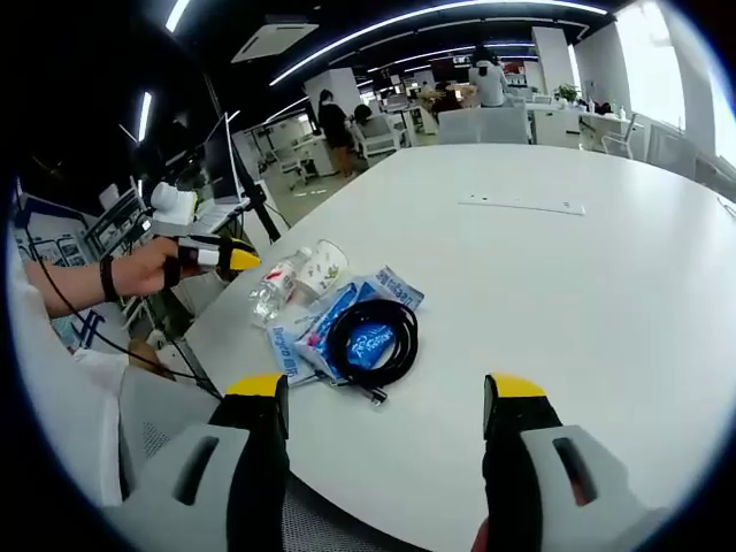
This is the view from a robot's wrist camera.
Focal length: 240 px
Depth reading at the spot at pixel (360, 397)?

Approx. 24.0 centimeters

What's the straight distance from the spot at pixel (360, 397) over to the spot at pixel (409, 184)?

Approx. 60.6 centimeters

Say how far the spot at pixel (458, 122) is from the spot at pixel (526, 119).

Approx. 34.4 centimeters

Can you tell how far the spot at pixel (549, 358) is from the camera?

Approx. 20.2 centimeters

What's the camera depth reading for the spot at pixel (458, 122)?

Approx. 98.6 centimeters

